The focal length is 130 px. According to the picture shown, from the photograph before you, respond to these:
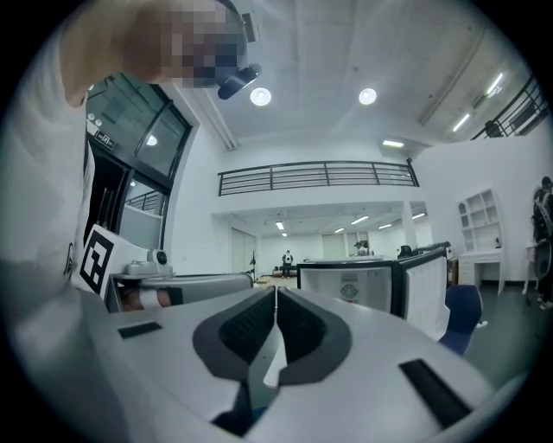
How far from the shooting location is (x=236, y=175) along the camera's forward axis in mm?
3696

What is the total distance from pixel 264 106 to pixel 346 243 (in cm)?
600.6

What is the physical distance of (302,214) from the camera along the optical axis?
4.07 meters

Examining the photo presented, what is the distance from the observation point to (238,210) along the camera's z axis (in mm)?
3282

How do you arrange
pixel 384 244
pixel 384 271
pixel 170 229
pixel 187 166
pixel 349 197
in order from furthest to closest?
pixel 384 244
pixel 349 197
pixel 187 166
pixel 170 229
pixel 384 271

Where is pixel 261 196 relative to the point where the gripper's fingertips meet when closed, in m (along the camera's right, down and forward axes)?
(-0.431, -0.707, 3.163)

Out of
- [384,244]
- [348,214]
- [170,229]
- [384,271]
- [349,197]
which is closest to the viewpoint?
[384,271]

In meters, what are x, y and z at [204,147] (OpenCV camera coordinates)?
(-2.006, -2.026, 2.953)

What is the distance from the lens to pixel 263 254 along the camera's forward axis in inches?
245.79

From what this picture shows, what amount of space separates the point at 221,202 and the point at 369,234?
6072mm

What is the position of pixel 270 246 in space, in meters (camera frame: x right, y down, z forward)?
(-0.416, 1.171, 6.305)

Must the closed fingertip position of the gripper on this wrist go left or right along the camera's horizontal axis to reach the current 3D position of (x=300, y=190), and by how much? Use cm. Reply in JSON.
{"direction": "right", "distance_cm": 55.4}

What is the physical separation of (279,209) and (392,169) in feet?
12.46

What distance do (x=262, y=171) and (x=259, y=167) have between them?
16.8 centimetres

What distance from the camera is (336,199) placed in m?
3.01

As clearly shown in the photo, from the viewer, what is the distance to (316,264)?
554 mm

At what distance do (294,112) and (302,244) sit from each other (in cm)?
525.7

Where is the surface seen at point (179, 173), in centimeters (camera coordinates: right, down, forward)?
(-217.1, -107.1, 234.2)

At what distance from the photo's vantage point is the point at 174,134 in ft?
7.53

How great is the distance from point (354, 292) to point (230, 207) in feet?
10.82

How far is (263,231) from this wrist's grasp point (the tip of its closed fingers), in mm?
6048

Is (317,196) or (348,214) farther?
(348,214)

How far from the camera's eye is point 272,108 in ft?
9.61

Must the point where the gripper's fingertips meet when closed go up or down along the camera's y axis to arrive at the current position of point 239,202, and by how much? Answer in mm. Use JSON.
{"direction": "up", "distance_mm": 587}

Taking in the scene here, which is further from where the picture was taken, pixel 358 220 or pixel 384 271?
pixel 358 220

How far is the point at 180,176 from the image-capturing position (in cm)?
231.5

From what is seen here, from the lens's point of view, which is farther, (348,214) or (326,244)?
(326,244)
